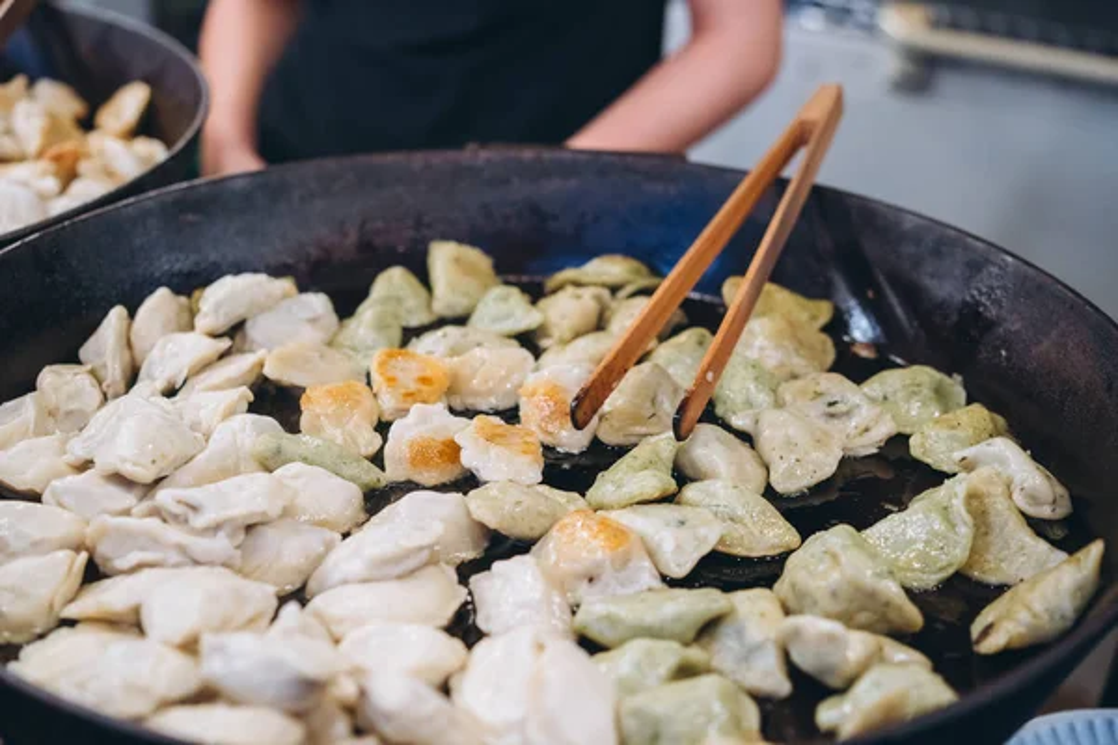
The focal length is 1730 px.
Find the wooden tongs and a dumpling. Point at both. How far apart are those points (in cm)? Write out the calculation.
Wooden tongs: at (708, 248), depth ~ 94.7 cm
Dumpling: at (109, 669), depth ~ 71.5 cm
Difference across the image ~ 32.9 cm
Depth difference = 94.7 - 71.5 = 23.2 cm
Distance = sqrt(difference across the image**2 + depth difference**2) = sqrt(32.9**2 + 23.2**2) = 40.3 cm
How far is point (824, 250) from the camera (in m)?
1.065
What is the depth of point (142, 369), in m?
0.953
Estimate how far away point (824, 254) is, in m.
1.065
